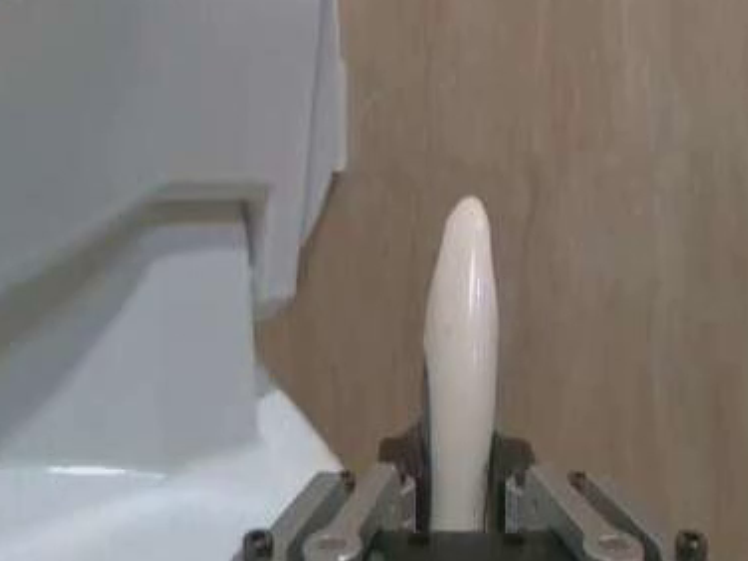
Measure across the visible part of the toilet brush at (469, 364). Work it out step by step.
Actual span ≈ 2.1 cm
Opposite edges: (424, 364), (498, 364)
Apparent span = 498 - 424 = 74 px
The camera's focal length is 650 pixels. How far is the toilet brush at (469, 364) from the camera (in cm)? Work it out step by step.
Depth = focal length × actual span / apparent span = 650 × 2.1 / 74 = 18.4 cm
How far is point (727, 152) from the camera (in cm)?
40.4
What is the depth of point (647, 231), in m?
0.43
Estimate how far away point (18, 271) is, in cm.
22.0
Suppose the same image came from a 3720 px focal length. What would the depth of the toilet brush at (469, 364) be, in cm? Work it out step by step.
Depth = focal length × actual span / apparent span = 3720 × 2.1 / 74 = 105.6 cm
